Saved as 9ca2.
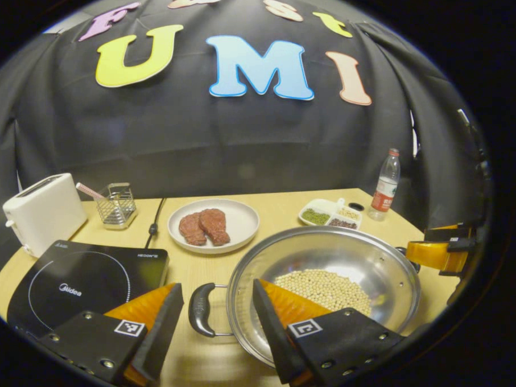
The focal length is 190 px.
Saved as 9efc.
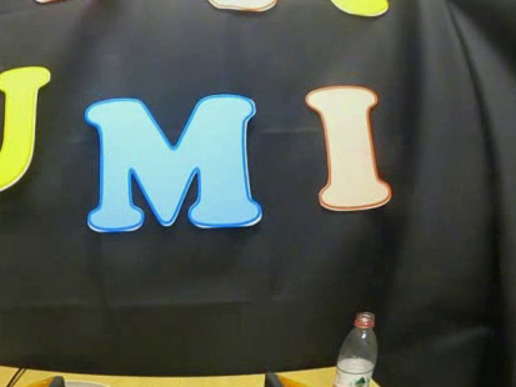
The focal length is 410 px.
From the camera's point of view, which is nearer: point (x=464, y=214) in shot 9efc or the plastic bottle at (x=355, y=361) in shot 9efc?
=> The plastic bottle at (x=355, y=361) in shot 9efc
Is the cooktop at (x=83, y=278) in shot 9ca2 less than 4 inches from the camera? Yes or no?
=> No
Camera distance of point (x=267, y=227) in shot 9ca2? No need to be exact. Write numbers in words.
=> Eighteen inches
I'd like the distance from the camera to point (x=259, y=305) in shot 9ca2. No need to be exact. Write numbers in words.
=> Five inches
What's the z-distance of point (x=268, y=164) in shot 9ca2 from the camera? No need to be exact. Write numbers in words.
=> Twenty-six inches
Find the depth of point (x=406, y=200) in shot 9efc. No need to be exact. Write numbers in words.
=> Thirty-five inches
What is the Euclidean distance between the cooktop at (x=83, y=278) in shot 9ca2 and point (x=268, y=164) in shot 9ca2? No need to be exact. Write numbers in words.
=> Twenty-six inches
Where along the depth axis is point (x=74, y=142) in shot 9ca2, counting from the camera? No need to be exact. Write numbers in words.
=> Fifteen inches
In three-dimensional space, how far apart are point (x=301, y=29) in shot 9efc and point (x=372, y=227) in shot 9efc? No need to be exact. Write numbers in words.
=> Twenty-two inches
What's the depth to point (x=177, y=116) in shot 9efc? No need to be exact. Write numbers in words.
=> Thirty-three inches
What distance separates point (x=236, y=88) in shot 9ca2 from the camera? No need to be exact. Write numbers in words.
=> Twenty-one inches
